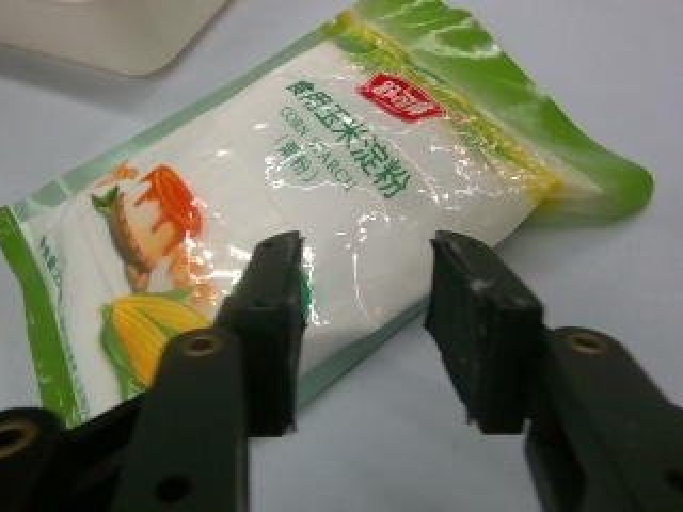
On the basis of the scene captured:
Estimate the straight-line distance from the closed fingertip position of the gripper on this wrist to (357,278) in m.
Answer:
0.036

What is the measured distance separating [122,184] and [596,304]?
0.175 meters

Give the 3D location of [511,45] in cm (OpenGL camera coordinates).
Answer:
(8.1, 10.1, -22.1)

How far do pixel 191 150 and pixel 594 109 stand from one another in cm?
16.6

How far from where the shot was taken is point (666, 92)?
7.59 inches

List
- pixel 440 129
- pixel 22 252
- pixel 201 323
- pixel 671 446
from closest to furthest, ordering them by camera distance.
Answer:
1. pixel 671 446
2. pixel 201 323
3. pixel 440 129
4. pixel 22 252

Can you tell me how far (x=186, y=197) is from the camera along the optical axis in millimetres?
166

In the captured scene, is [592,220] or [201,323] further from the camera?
[592,220]

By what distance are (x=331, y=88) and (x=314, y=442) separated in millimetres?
129

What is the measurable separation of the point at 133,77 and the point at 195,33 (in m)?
0.042

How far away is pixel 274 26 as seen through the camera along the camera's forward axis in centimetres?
25.7

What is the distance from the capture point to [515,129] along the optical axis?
178mm

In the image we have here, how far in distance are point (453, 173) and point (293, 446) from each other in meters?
0.103

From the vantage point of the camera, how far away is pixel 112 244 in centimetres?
16.5

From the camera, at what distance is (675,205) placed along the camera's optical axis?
0.166 metres

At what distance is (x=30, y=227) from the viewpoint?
0.194 meters

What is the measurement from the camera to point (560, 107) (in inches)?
7.77

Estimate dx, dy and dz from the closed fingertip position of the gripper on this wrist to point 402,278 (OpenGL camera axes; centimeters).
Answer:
(1.1, -0.1, -3.7)

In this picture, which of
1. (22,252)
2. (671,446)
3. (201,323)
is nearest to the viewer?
(671,446)

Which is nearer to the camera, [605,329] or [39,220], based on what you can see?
[605,329]

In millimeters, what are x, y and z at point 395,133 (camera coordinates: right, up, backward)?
(19, 44, -166)

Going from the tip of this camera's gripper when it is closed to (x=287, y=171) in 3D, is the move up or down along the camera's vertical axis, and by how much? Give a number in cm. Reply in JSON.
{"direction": "up", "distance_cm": 3.6}

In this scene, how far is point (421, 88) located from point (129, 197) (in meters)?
0.118

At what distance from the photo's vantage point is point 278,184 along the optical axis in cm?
16.3

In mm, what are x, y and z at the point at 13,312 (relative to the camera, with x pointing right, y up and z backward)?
(-133, -23, -187)

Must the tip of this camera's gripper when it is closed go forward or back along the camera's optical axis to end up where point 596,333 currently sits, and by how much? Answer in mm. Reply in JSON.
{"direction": "back", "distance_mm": 40}
